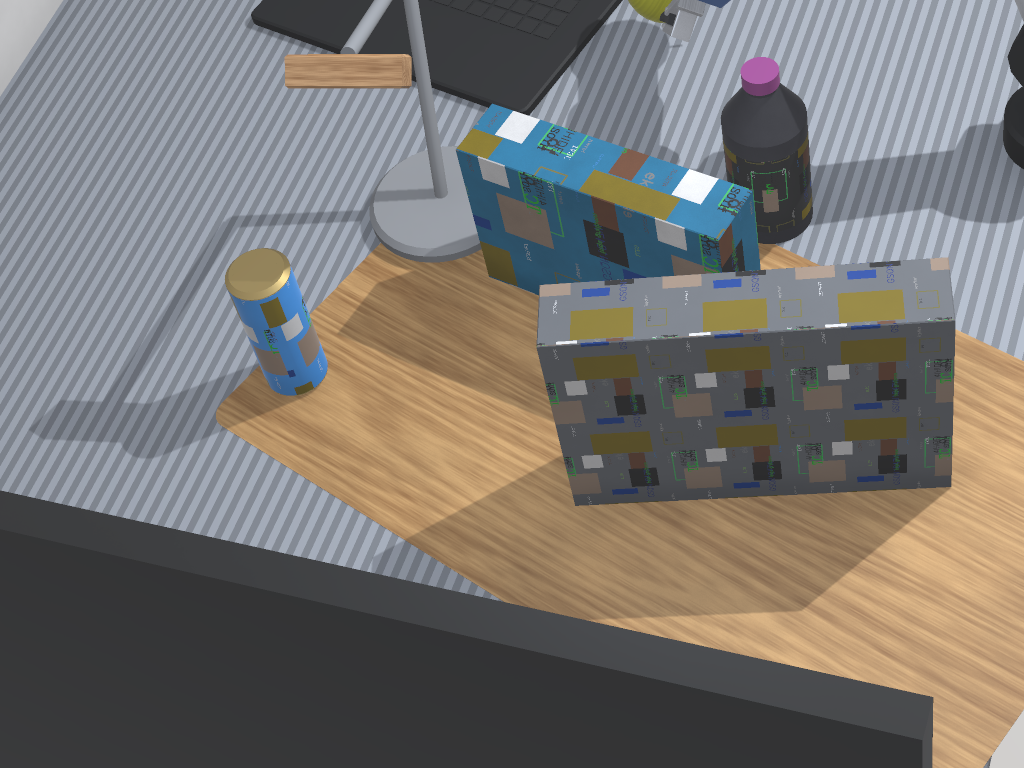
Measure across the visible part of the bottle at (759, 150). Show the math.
Actual span ≈ 6.7 cm
Endpoints: (724, 153), (808, 147)
Span in pixels = √((808 − 724)² + (153 − 147)²) = 84 px
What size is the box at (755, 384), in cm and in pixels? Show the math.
Actual span ≈ 28.4 cm
Endpoints: (549, 399), (953, 371)
Span in pixels = √((953 − 549)² + (399 − 371)²) = 405 px
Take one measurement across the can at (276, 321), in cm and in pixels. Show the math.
Actual span ≈ 5.1 cm
Endpoints: (247, 333), (307, 310)
Span in pixels = √((307 − 247)² + (333 − 310)²) = 64 px
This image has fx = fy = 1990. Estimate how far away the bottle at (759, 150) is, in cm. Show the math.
Depth = focal length × actual span / span in pixels = 1990 × 6.7 / 84 = 158.7 cm
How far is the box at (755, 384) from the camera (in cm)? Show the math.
Depth = focal length × actual span / span in pixels = 1990 × 28.4 / 405 = 139.5 cm
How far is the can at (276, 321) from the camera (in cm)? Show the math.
Depth = focal length × actual span / span in pixels = 1990 × 5.1 / 64 = 158.6 cm
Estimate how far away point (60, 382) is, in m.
1.70
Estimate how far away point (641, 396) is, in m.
1.42
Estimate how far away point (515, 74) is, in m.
1.82
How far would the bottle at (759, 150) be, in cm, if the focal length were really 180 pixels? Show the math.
Depth = focal length × actual span / span in pixels = 180 × 6.7 / 84 = 14.4 cm
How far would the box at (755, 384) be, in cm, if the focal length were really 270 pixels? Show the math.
Depth = focal length × actual span / span in pixels = 270 × 28.4 / 405 = 18.9 cm
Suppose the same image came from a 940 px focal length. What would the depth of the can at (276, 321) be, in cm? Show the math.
Depth = focal length × actual span / span in pixels = 940 × 5.1 / 64 = 74.9 cm
